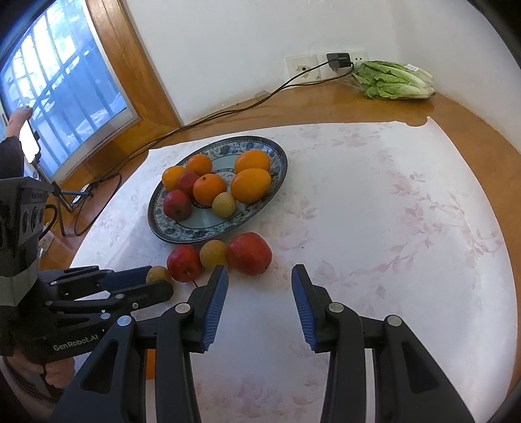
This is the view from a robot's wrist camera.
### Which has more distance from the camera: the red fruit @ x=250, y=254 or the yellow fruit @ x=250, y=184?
yellow fruit

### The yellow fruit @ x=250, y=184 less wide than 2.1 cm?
no

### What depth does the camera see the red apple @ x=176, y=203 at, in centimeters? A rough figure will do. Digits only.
20

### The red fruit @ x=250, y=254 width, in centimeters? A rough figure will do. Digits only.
3

